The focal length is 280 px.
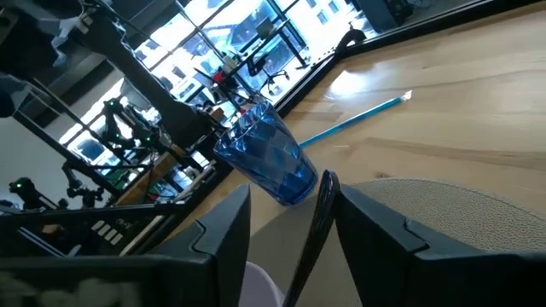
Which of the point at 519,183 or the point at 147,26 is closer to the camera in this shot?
the point at 519,183

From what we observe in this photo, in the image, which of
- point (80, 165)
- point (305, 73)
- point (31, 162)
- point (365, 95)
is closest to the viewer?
point (365, 95)

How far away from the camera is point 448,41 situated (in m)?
0.38

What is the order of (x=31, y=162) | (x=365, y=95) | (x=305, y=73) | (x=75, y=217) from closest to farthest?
1. (x=365, y=95)
2. (x=75, y=217)
3. (x=305, y=73)
4. (x=31, y=162)

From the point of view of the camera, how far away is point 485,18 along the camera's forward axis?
0.36 metres

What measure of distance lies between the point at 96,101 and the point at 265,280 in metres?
4.41

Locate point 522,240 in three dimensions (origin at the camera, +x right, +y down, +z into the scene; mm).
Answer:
(144, 52, 157)

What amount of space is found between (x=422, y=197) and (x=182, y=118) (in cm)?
45.5

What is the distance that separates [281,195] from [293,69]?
13.908ft

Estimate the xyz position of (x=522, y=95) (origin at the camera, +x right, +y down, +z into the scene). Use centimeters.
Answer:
(21.2, -4.7, 23.2)

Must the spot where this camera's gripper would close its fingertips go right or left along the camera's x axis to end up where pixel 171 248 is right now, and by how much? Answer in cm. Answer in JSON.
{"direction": "left", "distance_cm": 3.2}

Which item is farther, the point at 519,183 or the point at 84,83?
the point at 84,83

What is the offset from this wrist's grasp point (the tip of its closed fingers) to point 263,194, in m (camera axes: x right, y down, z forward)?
(-0.023, 0.047, 0.315)

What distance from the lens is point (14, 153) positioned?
292.1 cm

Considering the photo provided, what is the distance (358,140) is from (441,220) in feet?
0.55

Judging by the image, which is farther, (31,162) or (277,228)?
(31,162)

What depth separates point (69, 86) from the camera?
12.120 ft

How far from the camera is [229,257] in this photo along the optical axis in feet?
0.23

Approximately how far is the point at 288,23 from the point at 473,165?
453.8cm

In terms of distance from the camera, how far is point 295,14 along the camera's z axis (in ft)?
14.21

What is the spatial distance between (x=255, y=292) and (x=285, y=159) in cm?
15.9

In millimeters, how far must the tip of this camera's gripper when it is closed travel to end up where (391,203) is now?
165

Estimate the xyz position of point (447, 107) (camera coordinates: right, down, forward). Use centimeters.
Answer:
(18.3, -4.5, 28.6)

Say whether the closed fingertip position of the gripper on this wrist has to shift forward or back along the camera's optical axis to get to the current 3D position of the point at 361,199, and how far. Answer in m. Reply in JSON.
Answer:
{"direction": "back", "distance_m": 0.020}

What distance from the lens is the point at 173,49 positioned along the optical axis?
4028mm

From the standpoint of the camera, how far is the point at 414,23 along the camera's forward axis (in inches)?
18.33

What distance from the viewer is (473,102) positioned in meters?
0.26
